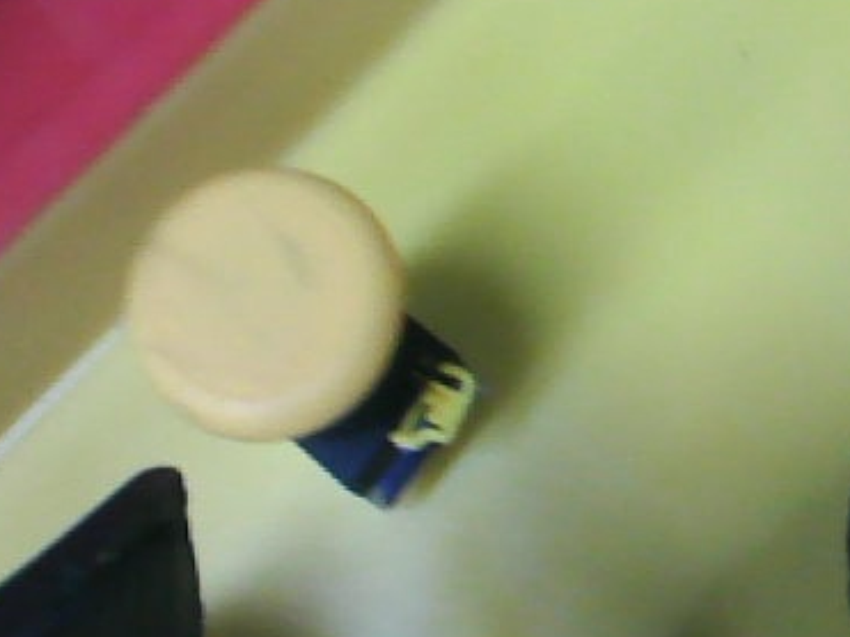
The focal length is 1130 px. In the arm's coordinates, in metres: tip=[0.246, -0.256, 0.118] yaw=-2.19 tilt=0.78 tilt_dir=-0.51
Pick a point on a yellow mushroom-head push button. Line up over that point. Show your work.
Yellow mushroom-head push button: pixel (271, 326)
Where the gripper would land: (599, 625)
Gap right in the picture ~ -0.038 m
Gap up in the picture ~ 0.032 m
Picture right, in the arm's axes = (cos(yaw), sin(yaw)) = (cos(-2.19), sin(-2.19)) = (-0.580, -0.814)
Picture up, in the arm's axes = (-sin(yaw), cos(yaw)) = (0.814, -0.580)
Move = gap right * picture right + gap up * picture up = -0.038 * (-0.580, -0.814) + 0.032 * (0.814, -0.580) = (0.048, 0.012) m
Target = tip + move = (0.246, -0.256) + (0.048, 0.012) = (0.294, -0.244) m
Distance to move = sqrt(0.048**2 + 0.012**2) = 0.049 m
Already lined up (within 0.02 m)? 0.049 >= 0.02, so no
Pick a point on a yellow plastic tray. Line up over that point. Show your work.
Yellow plastic tray: pixel (775, 74)
Where the gripper would land: (599, 625)
Gap right in the picture ~ 0.042 m
Gap up in the picture ~ 0.107 m
Picture right, in the arm's axes = (cos(yaw), sin(yaw)) = (cos(-2.19), sin(-2.19)) = (-0.580, -0.814)
Picture up, in the arm's axes = (-sin(yaw), cos(yaw)) = (0.814, -0.580)
Move = gap right * picture right + gap up * picture up = 0.042 * (-0.580, -0.814) + 0.107 * (0.814, -0.580) = (0.063, -0.096) m
Target = tip + move = (0.246, -0.256) + (0.063, -0.096) = (0.309, -0.352) m
Distance to move = sqrt(0.063**2 + (-0.096)**2) = 0.115 m
Already lined up (within 0.02 m)? 0.115 >= 0.02, so no
